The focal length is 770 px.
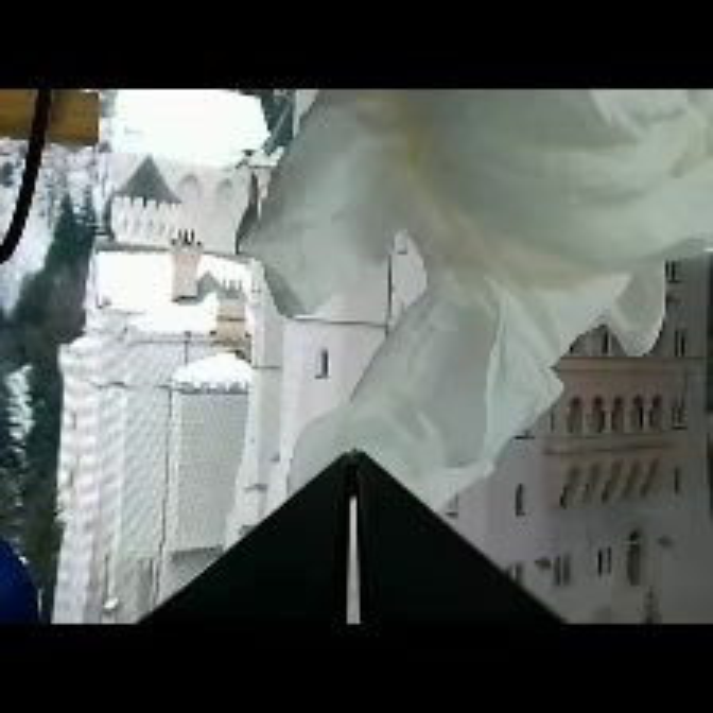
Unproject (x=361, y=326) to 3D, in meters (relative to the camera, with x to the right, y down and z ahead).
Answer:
(0.014, -0.021, 0.384)

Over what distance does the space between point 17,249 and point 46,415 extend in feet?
0.230

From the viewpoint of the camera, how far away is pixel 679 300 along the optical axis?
0.476 metres

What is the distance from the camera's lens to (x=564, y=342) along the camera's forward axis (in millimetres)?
422

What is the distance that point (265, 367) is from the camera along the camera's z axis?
36.3 centimetres

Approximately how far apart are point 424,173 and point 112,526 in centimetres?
21.4

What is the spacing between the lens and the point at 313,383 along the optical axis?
0.374 metres

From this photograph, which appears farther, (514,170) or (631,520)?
(631,520)

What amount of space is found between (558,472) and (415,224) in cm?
17.0

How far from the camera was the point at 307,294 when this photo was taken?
0.370 meters

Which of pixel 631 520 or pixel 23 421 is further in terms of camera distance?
pixel 631 520

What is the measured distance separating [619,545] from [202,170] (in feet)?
1.065

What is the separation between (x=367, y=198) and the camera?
36.6 centimetres

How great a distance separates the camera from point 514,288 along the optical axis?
1.318 feet

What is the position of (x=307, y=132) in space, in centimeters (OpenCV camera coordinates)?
(-1.2, -11.0, 35.5)

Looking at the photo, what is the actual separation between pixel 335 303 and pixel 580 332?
14.8 centimetres

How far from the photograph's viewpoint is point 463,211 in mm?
366

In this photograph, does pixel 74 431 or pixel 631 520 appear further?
pixel 631 520

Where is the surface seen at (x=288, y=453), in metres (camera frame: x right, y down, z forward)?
(-0.022, 0.041, 0.370)

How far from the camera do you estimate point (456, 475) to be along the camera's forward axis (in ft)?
1.337

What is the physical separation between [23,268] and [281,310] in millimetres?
116
